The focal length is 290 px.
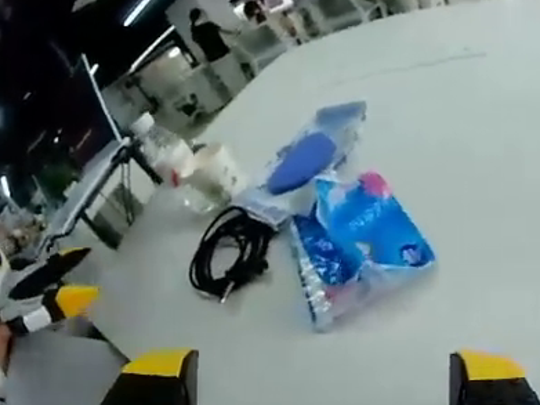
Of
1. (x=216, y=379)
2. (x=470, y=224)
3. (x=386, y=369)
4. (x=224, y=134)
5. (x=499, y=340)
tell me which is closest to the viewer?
(x=499, y=340)

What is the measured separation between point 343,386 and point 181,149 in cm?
35.6

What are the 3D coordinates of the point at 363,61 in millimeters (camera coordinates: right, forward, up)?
(201, 583, 323)

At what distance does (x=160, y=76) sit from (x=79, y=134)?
448.7cm

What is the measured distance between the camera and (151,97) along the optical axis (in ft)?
15.196

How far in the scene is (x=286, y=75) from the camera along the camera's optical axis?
817 mm

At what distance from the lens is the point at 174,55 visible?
14.358ft

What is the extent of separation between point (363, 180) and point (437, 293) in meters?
0.138

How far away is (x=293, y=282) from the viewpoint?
0.260 meters

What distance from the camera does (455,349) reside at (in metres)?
0.140

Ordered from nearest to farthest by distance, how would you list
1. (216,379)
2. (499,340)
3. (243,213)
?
(499,340), (216,379), (243,213)

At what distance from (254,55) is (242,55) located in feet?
1.099

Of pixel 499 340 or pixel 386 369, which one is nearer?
pixel 499 340

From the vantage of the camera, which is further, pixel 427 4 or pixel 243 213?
pixel 427 4

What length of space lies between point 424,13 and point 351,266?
0.941 meters

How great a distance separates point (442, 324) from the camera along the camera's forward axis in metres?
0.157

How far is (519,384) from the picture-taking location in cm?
5.1

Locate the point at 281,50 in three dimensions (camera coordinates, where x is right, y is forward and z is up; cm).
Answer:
(6.1, 270.3, 155.0)

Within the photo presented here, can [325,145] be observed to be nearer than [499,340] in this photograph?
No

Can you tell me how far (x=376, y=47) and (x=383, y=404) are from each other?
0.732 m

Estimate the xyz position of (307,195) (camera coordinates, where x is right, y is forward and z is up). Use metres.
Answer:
(0.041, 0.322, 0.008)

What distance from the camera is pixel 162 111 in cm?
470.9

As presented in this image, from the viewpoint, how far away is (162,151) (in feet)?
1.269
